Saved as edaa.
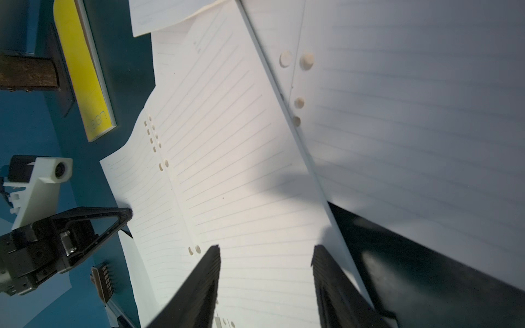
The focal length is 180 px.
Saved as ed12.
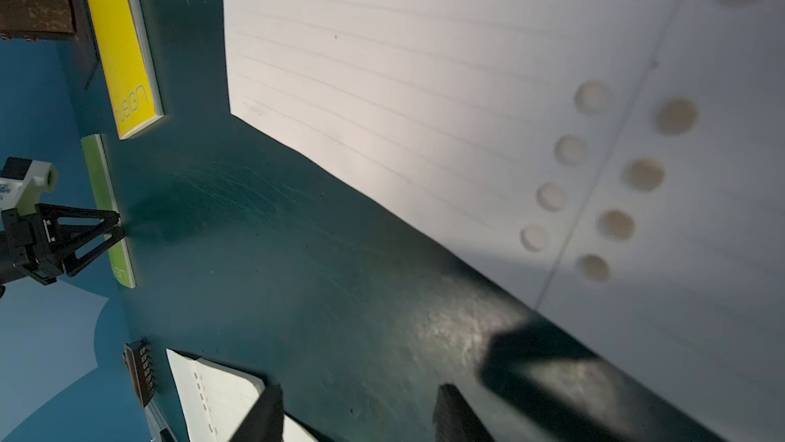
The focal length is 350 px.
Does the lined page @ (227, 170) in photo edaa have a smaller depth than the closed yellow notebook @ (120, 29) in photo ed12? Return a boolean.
True
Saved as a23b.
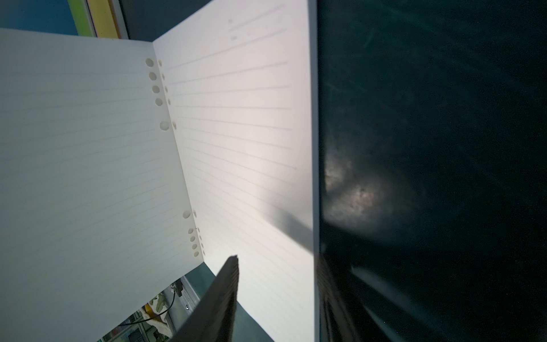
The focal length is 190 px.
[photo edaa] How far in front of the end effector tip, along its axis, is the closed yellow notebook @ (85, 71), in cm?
24.0
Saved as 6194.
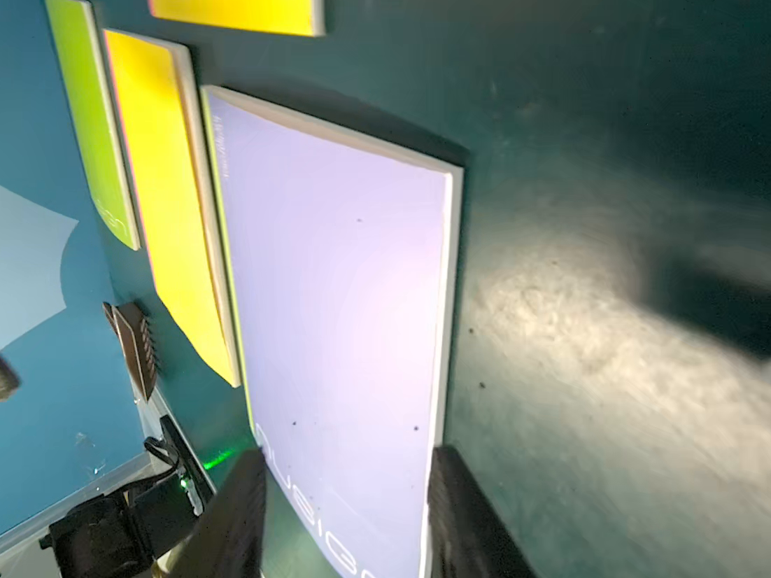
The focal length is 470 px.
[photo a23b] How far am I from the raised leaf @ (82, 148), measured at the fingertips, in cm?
14.4
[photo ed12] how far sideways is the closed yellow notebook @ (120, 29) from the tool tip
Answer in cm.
left 18.0
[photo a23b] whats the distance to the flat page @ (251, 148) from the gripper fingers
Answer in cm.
6.1
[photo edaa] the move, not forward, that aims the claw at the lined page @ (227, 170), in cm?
left 2.7, up 1.7
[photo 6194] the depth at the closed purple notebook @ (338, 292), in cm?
17.8
